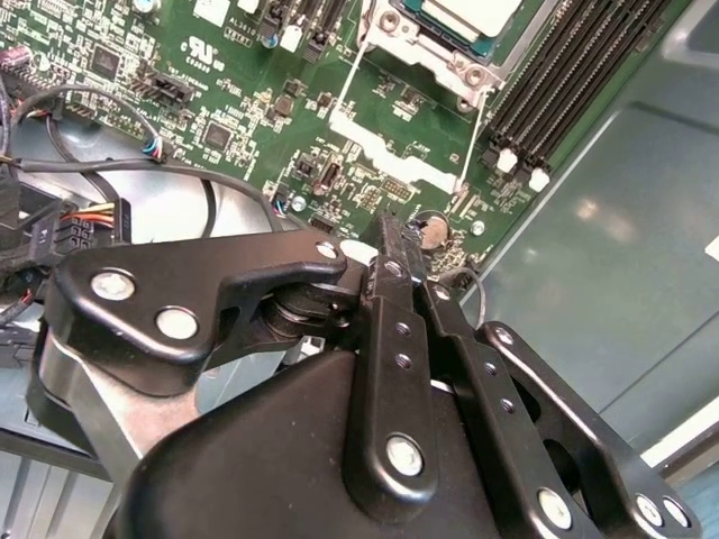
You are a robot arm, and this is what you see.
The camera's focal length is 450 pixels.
| farther from viewpoint the surface at <708, 197> vs the surface at <36, 33> | the surface at <36, 33> |
| the surface at <276, 286> distance from viewpoint | 10.6 centimetres |
| closer to camera (the surface at <32, 231> vs the surface at <309, 261>) | the surface at <309, 261> |
| camera range to the surface at <556, 237> | 21.6 centimetres |
| the surface at <189, 136> depth from viewpoint | 22.3 centimetres |
